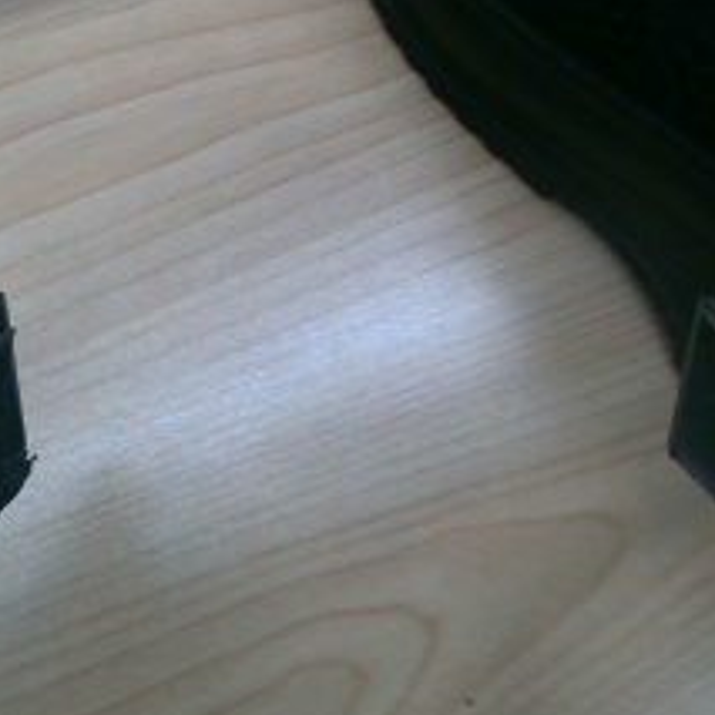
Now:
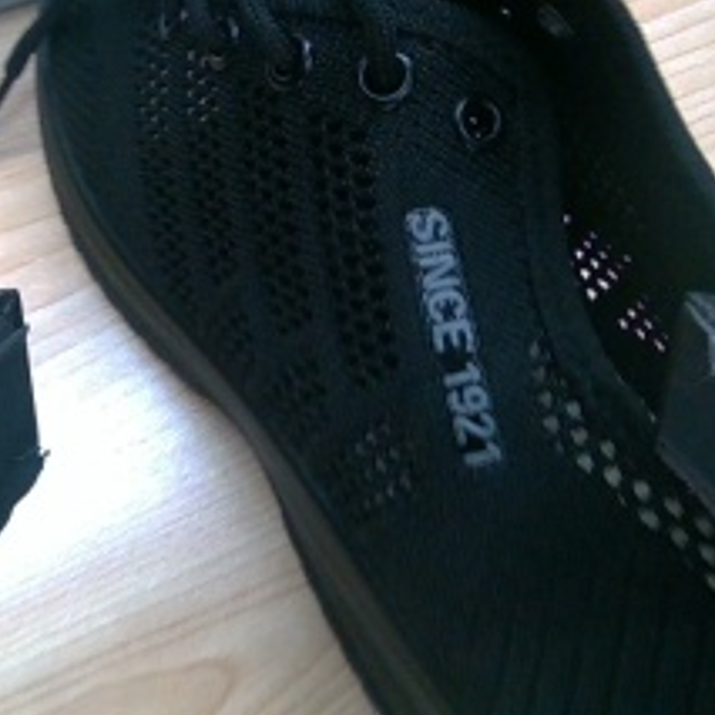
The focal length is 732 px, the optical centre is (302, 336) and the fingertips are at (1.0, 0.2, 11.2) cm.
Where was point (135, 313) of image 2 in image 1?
[484, 92]
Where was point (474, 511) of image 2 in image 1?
out of view
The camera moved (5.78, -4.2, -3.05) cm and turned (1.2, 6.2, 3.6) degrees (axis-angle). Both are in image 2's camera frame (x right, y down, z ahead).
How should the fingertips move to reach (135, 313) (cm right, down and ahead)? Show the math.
In image 1: (484, 92)
Lens distortion: small
Without the rotation = (484, 92) rotated by (-1.2, -6.2, -3.6) degrees = (386, 105)
Disparity in x = 386 - 135 = 251 px
Pixels from centre = 386 - 302 = 84 px
Depth = (focal length · move right - pixels from centre · move ahead) / disparity = (732 · 5.78 - 84 · (-3.05)) / 251 = (4230.96 - (-256.2)) / 251 = 4487.16 / 251 = 17.9 cm
Right of the camera = (x - centre x) · depth / focal length = (135 - 302) · 17.9 / 732 = -4.1 cm
Down from the camera = (y - centre y) · depth / focal length = (313 - 336) · 17.9 / 732 = -0.6 cm
Offset = (right, down, depth) - fingertips = (-4.1, -0.6, 17.9) - (1.0, 0.2, 11.2) = (-5.1, -0.8, 6.7) cm
Between the fingers? no
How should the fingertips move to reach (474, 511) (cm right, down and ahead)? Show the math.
In image 1: out of view, so can't triangulate
Depth ≈ 13.3 cm
Right of the camera = (x - centre x) · depth / focal length = (474 - 302) · 13.3 / 732 = 3.1 cm
Down from the camera = (y - centre y) · depth / focal length = (511 - 336) · 13.3 / 732 = 3.2 cm
Offset = (right, down, depth) - fingertips = (3.1, 3.2, 13.3) - (1.0, 0.2, 11.2) = (2.1, 3.0, 2.1) cm
Between the fingers? no
